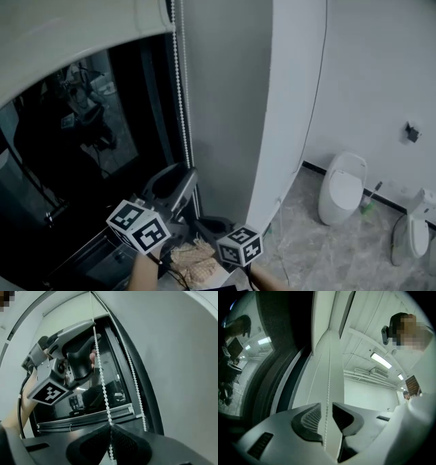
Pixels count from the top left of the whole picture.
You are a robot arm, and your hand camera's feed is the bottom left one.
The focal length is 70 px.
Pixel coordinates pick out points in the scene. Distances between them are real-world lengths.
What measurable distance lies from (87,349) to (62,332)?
6.2 cm

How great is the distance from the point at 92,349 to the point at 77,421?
32.5 cm

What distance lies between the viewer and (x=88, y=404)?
0.299 meters

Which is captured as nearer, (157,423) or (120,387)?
(157,423)

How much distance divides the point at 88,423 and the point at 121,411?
16.6 centimetres

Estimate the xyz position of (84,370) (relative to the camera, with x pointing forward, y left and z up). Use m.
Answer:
(0.139, 0.050, 0.016)

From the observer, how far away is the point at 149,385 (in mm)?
222

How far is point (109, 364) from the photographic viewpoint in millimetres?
331

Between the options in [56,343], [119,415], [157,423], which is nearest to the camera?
[56,343]

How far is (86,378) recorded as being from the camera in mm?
143

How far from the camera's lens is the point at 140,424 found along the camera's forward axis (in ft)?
0.758

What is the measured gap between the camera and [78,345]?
0.141 meters

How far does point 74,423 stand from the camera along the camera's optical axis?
28.4cm

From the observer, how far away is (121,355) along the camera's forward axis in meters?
0.303

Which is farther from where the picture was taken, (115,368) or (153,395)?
(115,368)

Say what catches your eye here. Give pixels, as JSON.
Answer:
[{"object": "chain", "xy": [102, 380]}]

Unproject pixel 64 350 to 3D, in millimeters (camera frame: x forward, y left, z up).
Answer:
(136, 95, 60)

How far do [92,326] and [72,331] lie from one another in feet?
0.137
